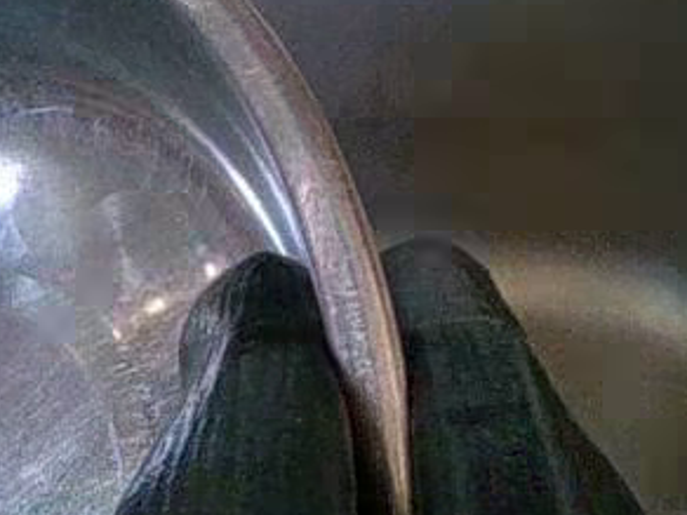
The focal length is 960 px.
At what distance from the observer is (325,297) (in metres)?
0.07

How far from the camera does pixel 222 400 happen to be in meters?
0.07

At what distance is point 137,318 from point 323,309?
0.183ft

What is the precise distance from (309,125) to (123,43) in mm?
47

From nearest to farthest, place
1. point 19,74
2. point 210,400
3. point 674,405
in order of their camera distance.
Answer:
point 210,400 < point 19,74 < point 674,405

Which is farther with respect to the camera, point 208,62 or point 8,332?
point 8,332

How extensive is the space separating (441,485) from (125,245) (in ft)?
0.24

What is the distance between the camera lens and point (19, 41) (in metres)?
0.13

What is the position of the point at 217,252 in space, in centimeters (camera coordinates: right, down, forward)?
(-1.5, -0.1, 11.6)

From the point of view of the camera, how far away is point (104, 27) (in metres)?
0.12

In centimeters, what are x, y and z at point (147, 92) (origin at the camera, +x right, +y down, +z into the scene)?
(-2.6, -2.2, 12.1)

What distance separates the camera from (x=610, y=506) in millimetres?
63

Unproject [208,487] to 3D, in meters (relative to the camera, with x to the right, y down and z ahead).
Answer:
(-0.009, 0.015, 0.062)

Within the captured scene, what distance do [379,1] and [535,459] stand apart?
8.79 inches

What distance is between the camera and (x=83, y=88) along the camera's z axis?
0.424 ft

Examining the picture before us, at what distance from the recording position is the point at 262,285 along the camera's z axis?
0.260 ft

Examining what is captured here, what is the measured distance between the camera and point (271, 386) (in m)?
0.07

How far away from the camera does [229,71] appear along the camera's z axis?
8.5 cm

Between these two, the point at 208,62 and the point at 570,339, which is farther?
the point at 570,339

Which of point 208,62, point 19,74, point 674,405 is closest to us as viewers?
point 208,62

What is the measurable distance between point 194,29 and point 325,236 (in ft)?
0.09

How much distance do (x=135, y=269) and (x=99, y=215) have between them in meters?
0.01

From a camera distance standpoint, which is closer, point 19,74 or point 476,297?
point 476,297
